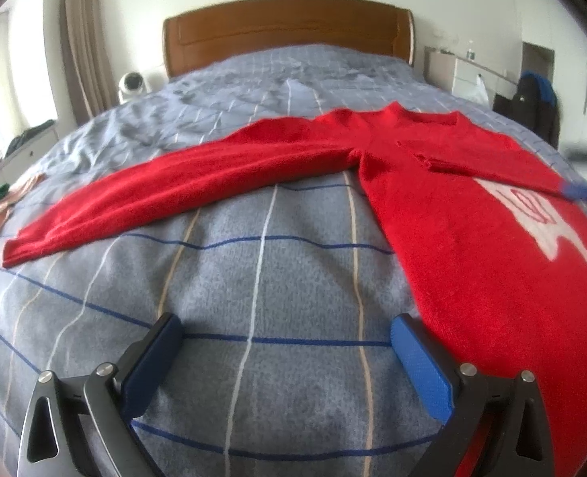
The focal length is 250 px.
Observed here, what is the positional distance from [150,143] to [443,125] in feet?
1.424

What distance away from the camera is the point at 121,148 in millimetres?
274

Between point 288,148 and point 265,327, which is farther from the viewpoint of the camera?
point 288,148

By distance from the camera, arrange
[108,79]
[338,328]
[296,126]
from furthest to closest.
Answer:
[108,79]
[296,126]
[338,328]

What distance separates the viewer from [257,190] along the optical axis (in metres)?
0.163

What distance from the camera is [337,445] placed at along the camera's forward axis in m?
0.060

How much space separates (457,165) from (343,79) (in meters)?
0.818

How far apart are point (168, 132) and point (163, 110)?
212 mm

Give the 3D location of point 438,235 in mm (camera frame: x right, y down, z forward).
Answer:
(83, -2, 125)

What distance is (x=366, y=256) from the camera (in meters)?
0.118

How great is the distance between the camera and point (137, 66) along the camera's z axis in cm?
140.6

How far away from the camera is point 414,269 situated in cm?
11.0

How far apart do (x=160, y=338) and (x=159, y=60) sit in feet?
7.369

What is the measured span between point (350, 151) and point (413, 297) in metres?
0.126

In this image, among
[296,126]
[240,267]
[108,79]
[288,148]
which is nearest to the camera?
[240,267]

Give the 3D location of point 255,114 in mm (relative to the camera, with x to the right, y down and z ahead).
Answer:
(-51, -173, 313)

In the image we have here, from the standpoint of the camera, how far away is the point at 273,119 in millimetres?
247

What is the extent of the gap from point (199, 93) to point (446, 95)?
82.7 cm

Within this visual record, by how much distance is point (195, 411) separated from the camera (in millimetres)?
67

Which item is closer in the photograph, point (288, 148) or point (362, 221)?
point (362, 221)

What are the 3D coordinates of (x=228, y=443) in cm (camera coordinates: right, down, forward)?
(-2.1, 6.8, 6.0)

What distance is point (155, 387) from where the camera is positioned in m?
0.065

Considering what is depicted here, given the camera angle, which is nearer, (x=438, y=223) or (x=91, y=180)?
(x=438, y=223)
